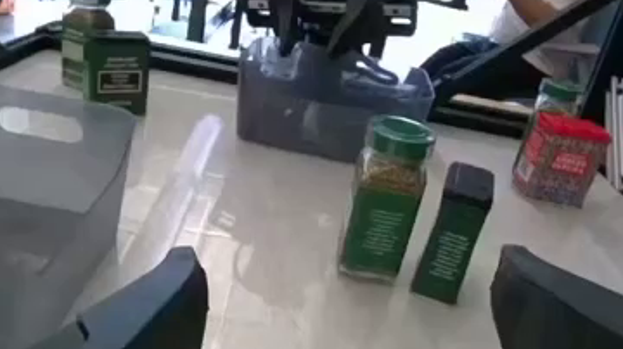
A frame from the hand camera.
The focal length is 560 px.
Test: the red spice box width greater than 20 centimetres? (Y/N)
N
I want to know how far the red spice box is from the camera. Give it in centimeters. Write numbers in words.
Sixty-three centimetres
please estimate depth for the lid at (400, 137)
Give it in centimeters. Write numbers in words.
Thirty-seven centimetres
